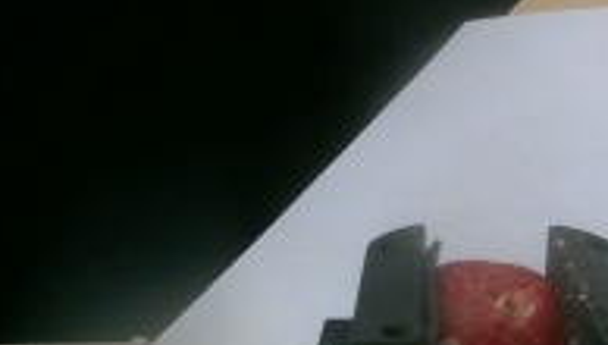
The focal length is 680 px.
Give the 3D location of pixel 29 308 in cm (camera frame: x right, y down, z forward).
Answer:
(-38.4, 19.8, 103.9)

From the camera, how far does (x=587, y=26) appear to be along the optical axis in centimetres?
46.5

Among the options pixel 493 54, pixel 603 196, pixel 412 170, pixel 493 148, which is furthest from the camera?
pixel 493 54

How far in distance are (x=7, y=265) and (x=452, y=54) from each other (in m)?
0.732

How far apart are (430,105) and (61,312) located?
731mm

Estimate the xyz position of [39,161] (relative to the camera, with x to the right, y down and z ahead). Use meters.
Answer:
(-0.354, -0.011, 1.014)

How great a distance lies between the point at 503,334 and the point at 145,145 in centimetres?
98.9

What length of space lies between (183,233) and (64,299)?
0.623ft

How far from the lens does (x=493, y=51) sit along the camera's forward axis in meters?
0.534

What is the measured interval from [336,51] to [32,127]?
436mm

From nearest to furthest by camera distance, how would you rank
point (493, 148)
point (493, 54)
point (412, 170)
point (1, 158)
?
point (493, 148) → point (412, 170) → point (493, 54) → point (1, 158)

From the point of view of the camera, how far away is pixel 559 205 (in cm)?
33.8

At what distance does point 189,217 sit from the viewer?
1066 mm

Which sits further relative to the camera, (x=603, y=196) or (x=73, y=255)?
(x=73, y=255)

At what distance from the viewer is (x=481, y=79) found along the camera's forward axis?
0.509 metres

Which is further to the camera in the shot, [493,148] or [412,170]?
[412,170]

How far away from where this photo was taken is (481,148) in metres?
0.432

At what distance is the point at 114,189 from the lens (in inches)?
40.89

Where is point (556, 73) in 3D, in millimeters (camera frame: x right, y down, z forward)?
(169, -67, 442)

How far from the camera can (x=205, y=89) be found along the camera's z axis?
3.416ft

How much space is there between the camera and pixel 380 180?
49.0 centimetres

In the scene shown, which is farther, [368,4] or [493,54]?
[368,4]

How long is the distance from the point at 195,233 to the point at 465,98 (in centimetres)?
65.3
